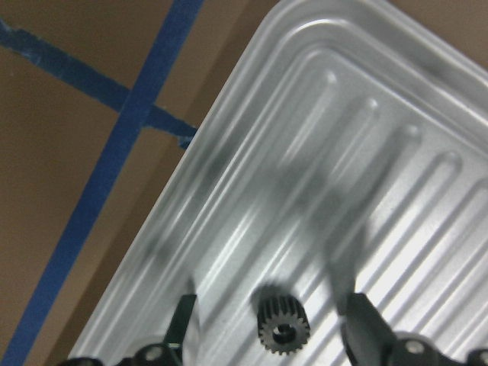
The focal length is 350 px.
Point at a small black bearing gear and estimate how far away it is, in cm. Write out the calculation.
Pixel: (284, 327)
Opposite edges: (257, 326), (308, 323)
Apparent size = √((308 - 257)² + (326 - 323)²) = 51 px
True size ≈ 2.0 cm
Depth = focal length × true size / apparent size = 350 × 2.0 / 51 = 13.7 cm
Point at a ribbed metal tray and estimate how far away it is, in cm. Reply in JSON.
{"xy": [336, 158], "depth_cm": 14.0}
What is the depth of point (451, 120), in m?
0.136
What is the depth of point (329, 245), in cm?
14.8
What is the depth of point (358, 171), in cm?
14.1
